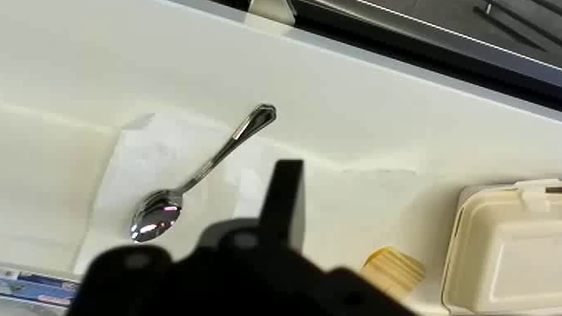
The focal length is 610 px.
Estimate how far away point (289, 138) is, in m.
0.550
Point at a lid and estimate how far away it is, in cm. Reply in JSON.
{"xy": [542, 252], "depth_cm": 61.0}
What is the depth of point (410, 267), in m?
0.647
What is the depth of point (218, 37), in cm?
49.6
